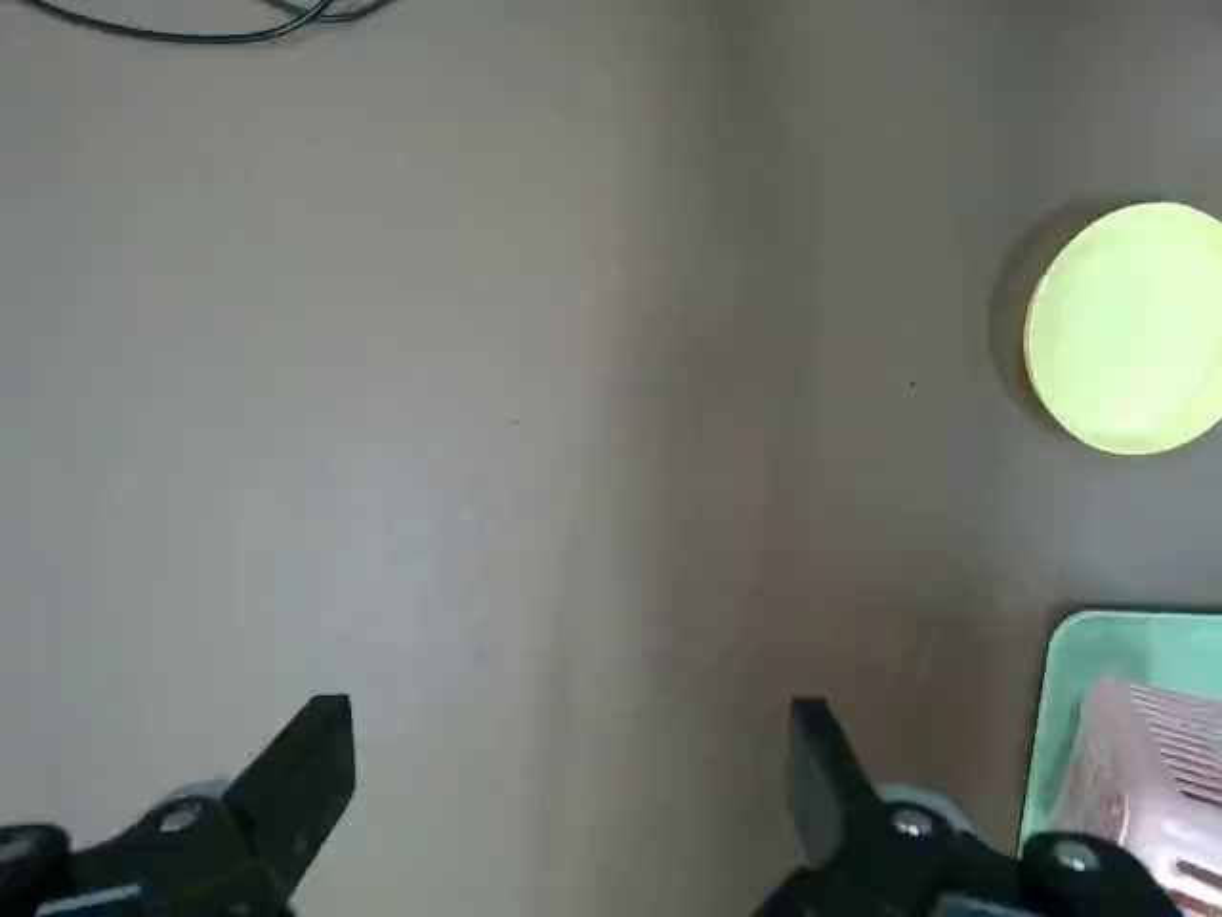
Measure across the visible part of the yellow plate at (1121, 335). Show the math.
Physical size ≈ 18.3 cm
Edges: (1122, 209), (1122, 453)
Apparent size = 453 − 209 = 244 px
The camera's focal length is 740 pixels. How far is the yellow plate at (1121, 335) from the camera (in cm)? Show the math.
Distance = focal length × physical size / apparent size = 740 × 18.3 / 244 = 55.5 cm
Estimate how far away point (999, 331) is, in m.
0.56
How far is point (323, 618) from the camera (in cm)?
56.0
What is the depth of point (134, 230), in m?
0.52
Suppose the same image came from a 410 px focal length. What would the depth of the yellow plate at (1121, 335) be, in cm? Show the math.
Distance = focal length × physical size / apparent size = 410 × 18.3 / 244 = 30.8 cm
